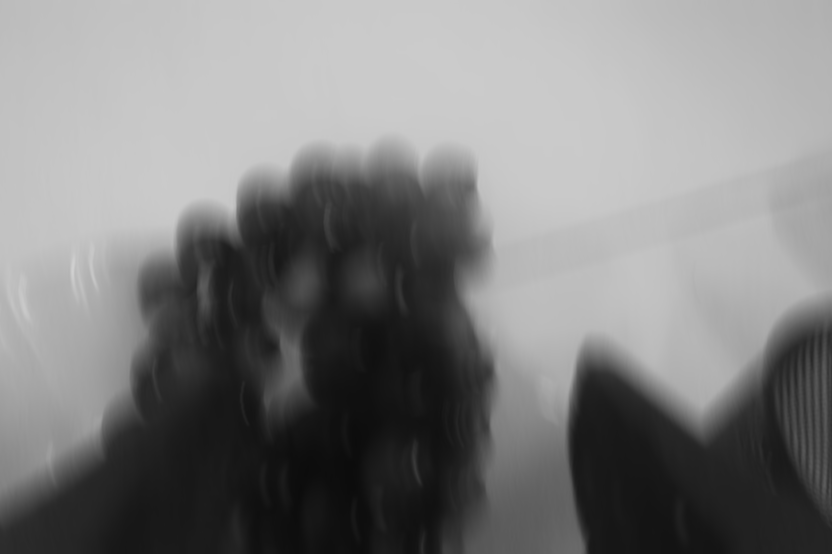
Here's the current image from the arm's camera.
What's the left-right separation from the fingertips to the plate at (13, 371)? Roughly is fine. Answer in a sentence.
With respect to the gripper tips, the lateral displacement of the plate at (13, 371) is 12 cm to the left.

